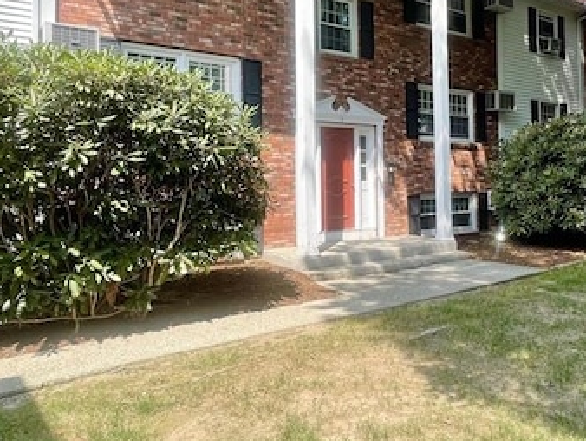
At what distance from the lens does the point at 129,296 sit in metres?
6.27

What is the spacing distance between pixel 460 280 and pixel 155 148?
4.55 m

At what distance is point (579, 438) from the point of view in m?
3.28

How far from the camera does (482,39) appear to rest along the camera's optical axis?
12874mm

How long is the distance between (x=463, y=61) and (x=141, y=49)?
7347 mm

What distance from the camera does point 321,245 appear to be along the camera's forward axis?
9370 millimetres

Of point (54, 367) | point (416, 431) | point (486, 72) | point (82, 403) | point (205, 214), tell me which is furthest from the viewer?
point (486, 72)

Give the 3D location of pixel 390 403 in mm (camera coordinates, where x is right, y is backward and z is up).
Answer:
(672, -3900, -1218)

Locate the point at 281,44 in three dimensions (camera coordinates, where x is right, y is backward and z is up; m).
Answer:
(-0.18, -9.81, 3.08)

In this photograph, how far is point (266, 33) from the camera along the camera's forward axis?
9663mm

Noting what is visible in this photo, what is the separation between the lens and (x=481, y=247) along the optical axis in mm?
10657

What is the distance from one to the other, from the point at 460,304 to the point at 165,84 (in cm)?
393

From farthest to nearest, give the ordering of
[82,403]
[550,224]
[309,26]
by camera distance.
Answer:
[550,224], [309,26], [82,403]

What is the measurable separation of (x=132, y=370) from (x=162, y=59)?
17.9ft

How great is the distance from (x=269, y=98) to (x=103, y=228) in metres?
4.61

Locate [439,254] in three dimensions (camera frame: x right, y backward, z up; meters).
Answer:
(2.51, -9.58, -0.56)

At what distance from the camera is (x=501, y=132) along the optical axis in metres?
13.2

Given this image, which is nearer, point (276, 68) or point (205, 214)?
point (205, 214)

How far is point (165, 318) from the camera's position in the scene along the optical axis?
21.0 ft

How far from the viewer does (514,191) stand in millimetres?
10848

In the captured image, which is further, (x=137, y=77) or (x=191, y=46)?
(x=191, y=46)

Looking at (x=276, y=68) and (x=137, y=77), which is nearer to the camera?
(x=137, y=77)

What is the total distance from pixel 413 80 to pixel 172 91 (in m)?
7.09
